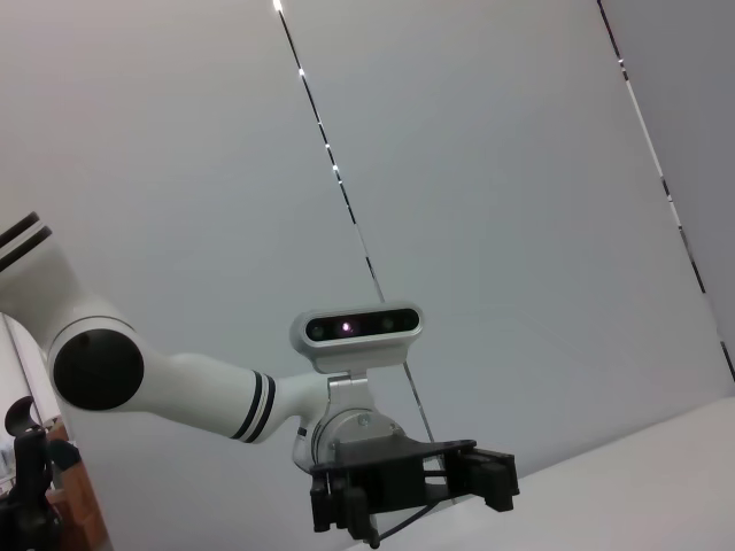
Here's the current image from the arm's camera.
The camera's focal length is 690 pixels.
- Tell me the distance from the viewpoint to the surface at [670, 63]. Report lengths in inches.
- 32.6 inches
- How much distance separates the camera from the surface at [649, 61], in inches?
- 34.1 inches
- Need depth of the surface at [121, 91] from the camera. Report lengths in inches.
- 33.7 inches
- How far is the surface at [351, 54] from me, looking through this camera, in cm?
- 89.2 centimeters
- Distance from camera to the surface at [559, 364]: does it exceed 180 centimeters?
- nope
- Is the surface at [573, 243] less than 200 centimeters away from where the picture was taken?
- yep
